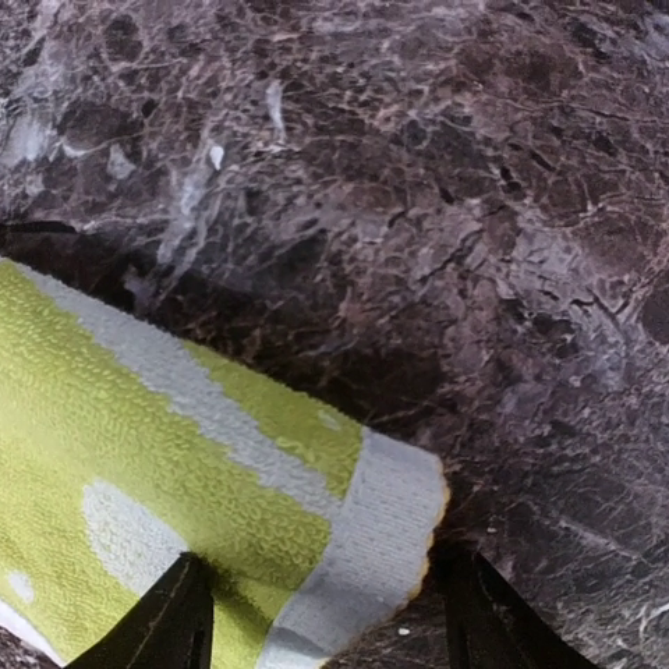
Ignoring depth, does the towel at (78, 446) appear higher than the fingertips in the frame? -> Yes
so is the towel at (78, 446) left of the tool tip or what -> Yes
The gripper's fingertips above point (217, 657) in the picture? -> Yes
